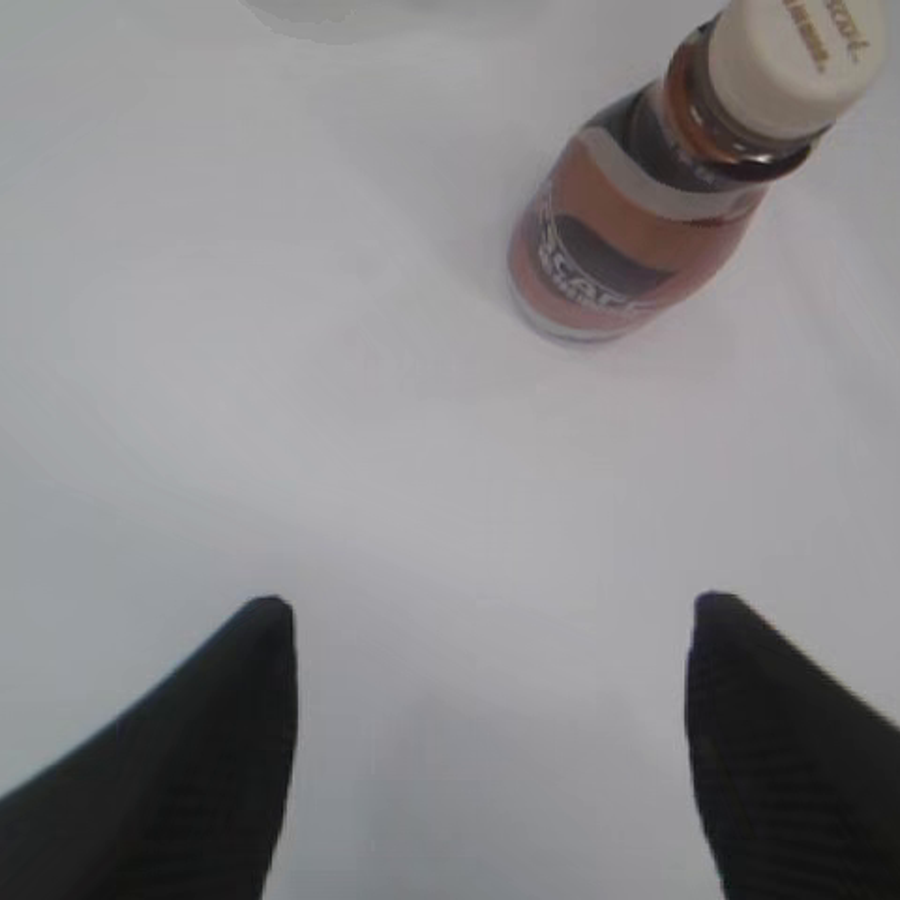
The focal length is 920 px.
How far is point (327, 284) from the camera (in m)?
0.312
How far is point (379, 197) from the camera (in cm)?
32.0
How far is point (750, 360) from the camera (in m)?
0.337
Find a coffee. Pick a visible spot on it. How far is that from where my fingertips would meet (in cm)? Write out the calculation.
Where the fingertips would meet: pixel (494, 663), depth ≈ 12.0 cm
Coffee: pixel (666, 209), depth ≈ 22.3 cm
Ahead = object depth − fingertip depth = 22.3 − 12.0 = 10.3 cm
Right of the fingertips ≈ 4.3 cm
Down from the fingertips ≈ -8.3 cm
Distance = √(ahead² + right² + down²) = √(10.3² + 4.3² + (-8.3)²) = 13.9 cm
